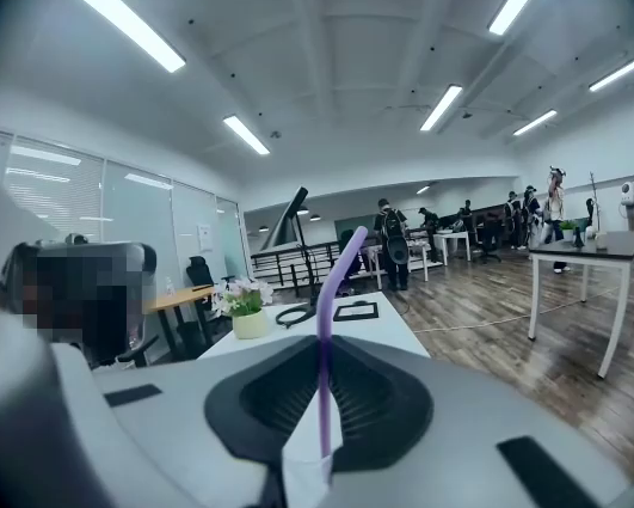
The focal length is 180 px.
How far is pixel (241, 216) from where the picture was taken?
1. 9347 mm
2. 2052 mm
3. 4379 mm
3
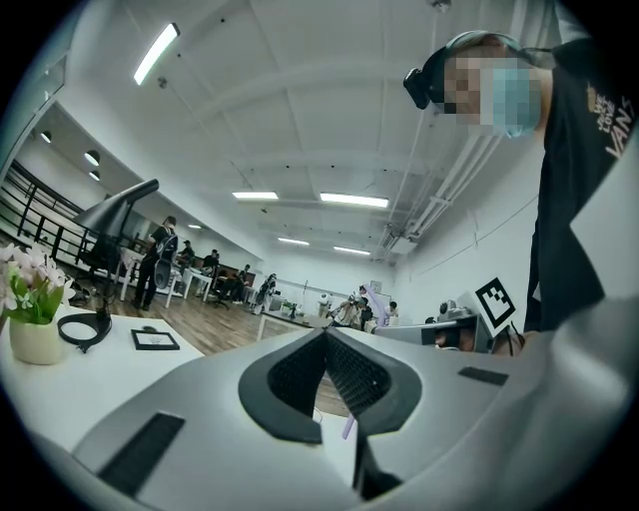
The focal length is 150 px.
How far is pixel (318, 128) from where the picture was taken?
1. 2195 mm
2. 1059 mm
1
